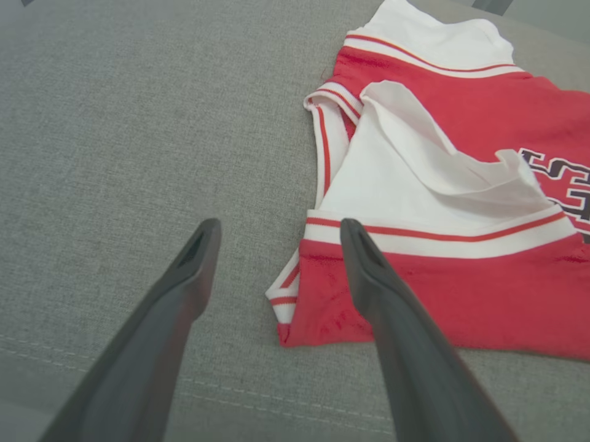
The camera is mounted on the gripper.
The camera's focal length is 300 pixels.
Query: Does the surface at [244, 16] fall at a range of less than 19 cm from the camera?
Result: No.
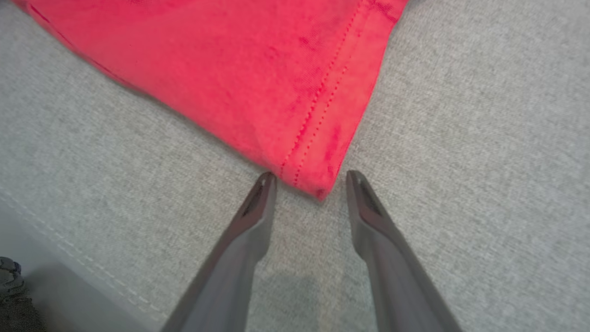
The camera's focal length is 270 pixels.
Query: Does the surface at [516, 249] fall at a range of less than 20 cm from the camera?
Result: Yes.
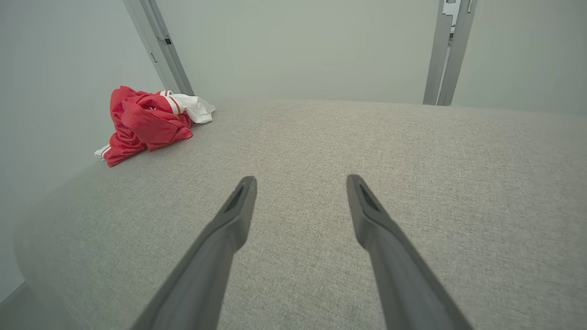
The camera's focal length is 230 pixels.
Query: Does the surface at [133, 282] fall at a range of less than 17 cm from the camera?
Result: No.
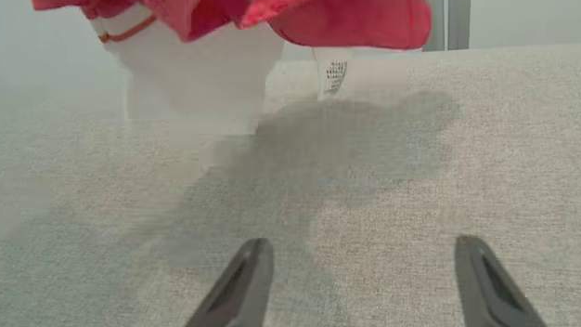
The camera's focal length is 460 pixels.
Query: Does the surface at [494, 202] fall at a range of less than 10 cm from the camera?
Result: No.
